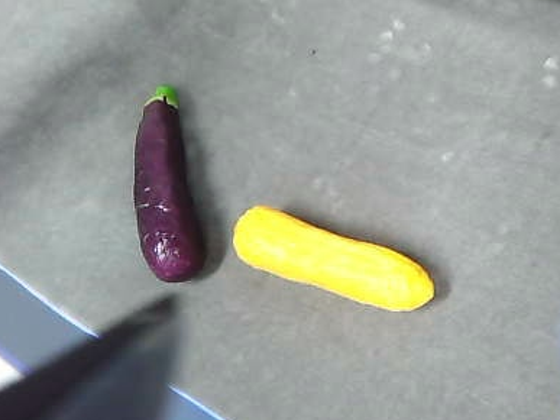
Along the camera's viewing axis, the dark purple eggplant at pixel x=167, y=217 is 42.6 cm out.
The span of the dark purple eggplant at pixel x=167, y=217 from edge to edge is 3.5 cm.
